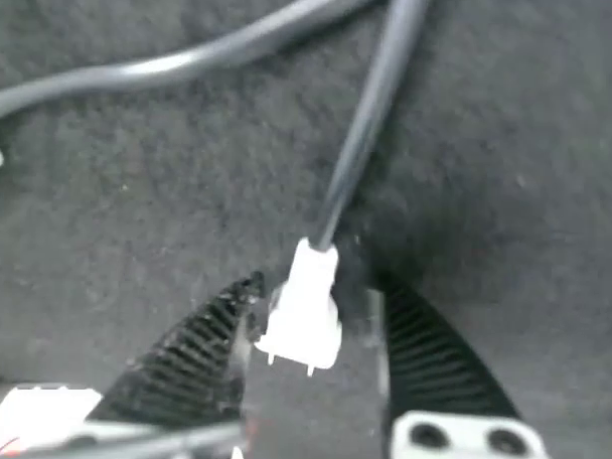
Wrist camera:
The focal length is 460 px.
What distance is the small plug located at <305, 317> from the camera at? No need to be exact. Reply in plain English.
=> 12 cm or so.
Distance of pixel <576, 340> from the lens? No need to be exact. Reply in plain English.
=> About 13 cm from the camera.
In this image, is pixel <193, 106> over 20 cm away from the camera?
=> nope
From where the camera is, is pixel <464, 41> the more distant one compared to pixel <424, 185>?
=> nope
Pixel <282, 45> — depth? No need to be exact. Reply in plain English.
=> Pixel <282, 45> sits about 9 cm away.
So how far away from us is pixel <369, 58> in this picture? No need to be exact. Reply in plain English.
=> About 9 cm from the camera.
Is pixel <276, 70> in excess of 4 cm from the lens?
=> yep
